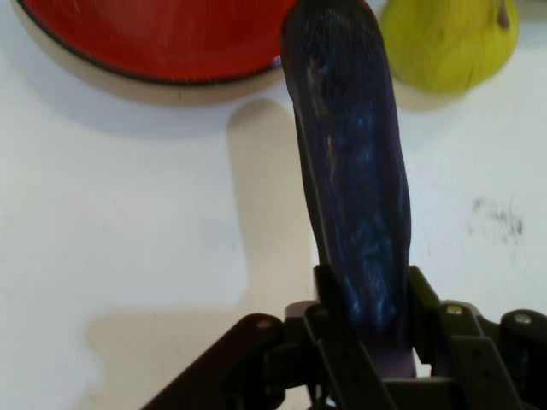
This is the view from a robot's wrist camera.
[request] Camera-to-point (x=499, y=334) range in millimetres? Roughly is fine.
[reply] 135
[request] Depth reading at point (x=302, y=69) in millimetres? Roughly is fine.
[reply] 158
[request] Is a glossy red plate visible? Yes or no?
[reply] yes
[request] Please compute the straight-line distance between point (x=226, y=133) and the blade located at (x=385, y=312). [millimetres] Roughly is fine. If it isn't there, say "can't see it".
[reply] can't see it
